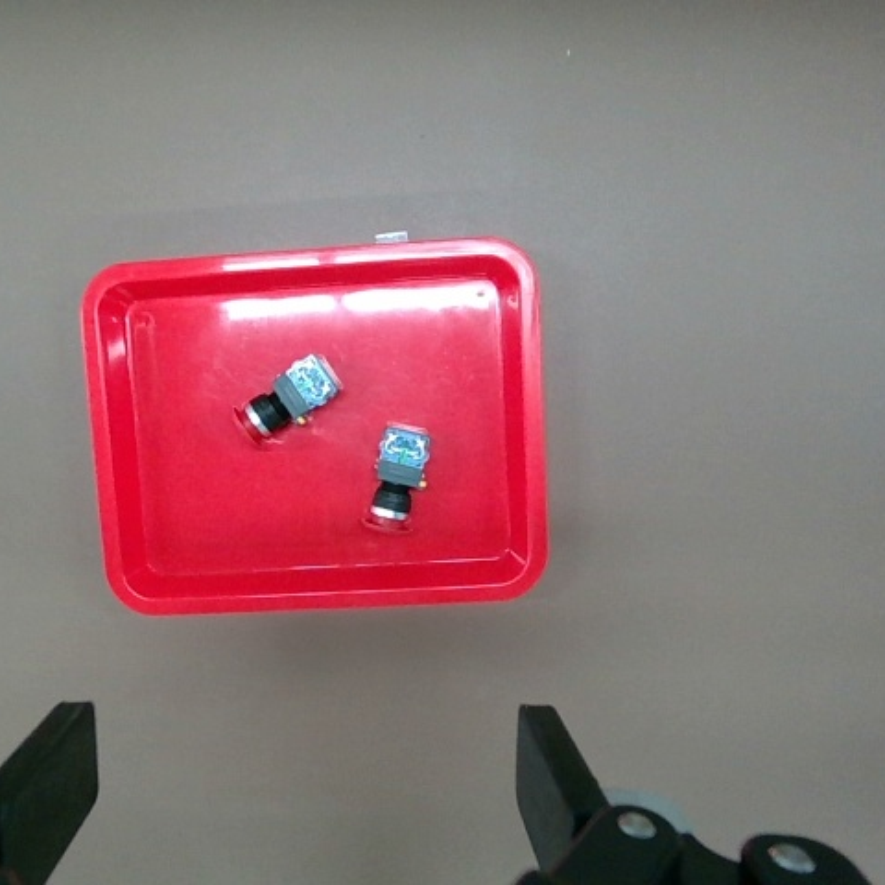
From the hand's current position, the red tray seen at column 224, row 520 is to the left.
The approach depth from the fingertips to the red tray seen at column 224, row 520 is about 15.6 in.
